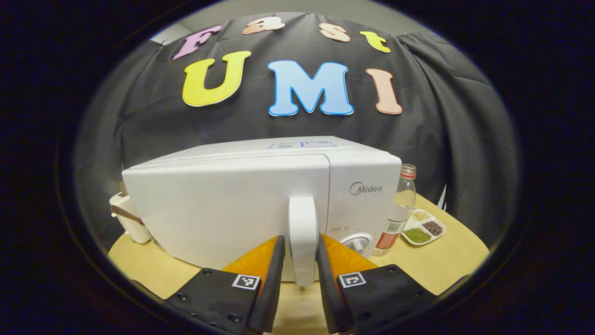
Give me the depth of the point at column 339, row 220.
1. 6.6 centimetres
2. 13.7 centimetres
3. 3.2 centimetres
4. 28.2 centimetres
2
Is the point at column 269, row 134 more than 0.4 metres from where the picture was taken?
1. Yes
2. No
1
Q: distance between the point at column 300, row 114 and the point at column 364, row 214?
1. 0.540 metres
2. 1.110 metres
1
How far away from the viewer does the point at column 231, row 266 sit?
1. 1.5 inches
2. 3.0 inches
2
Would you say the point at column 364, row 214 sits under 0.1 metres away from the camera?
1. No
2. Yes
1
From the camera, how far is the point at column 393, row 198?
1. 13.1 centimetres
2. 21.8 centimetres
1
